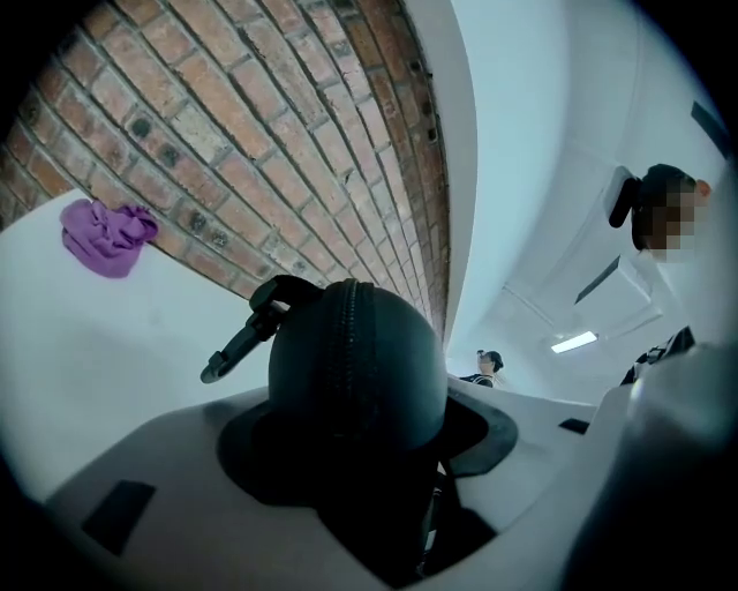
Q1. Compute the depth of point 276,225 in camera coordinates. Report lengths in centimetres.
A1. About 33.7 centimetres.

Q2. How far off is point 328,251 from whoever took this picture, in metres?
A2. About 0.457 metres.

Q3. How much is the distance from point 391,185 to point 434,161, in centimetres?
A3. About 18.2 centimetres.

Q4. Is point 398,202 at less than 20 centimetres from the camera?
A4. Nope.

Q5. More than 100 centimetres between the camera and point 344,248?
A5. Nope.

